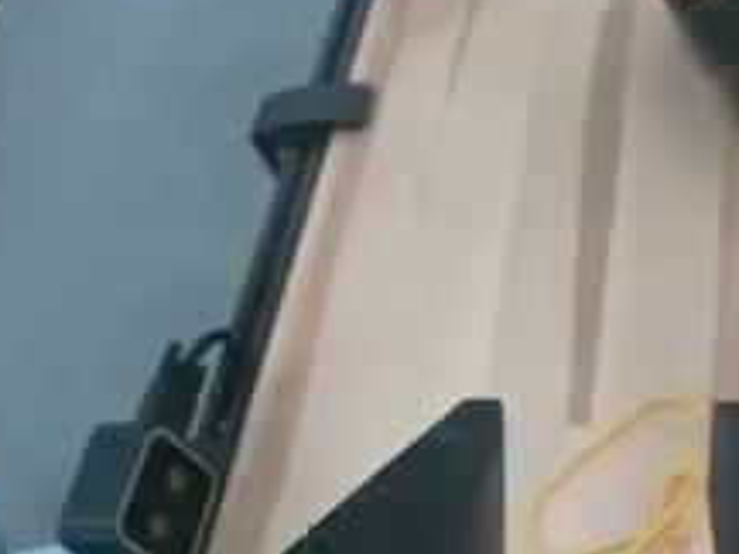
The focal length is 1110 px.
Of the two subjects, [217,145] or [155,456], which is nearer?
[155,456]

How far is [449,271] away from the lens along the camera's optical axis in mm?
461

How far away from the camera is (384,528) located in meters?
0.077

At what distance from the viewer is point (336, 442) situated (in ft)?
1.422

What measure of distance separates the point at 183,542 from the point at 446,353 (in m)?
0.120

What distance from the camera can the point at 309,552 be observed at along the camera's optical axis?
73 mm

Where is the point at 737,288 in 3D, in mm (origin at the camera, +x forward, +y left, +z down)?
(405, -139, 5)

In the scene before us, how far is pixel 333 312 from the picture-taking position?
47.2 cm

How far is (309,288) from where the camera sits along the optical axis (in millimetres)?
485

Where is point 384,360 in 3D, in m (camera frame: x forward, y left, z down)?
(0.448, -0.008, 0.033)

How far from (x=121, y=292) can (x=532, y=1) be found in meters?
1.234

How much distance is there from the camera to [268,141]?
1.806 feet

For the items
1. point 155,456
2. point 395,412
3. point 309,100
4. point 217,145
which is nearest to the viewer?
point 155,456

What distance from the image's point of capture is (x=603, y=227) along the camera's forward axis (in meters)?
0.445

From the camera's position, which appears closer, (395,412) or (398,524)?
(398,524)

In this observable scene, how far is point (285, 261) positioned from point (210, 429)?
0.275ft

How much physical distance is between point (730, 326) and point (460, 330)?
10.6cm

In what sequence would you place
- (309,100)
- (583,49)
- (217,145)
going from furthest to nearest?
(217,145) → (309,100) → (583,49)

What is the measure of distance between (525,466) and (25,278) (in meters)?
1.504

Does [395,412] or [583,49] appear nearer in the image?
[395,412]

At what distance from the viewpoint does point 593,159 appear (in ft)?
1.533

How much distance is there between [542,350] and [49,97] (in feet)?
5.841

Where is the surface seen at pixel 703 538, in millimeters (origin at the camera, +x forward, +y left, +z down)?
(357, -110, 86)
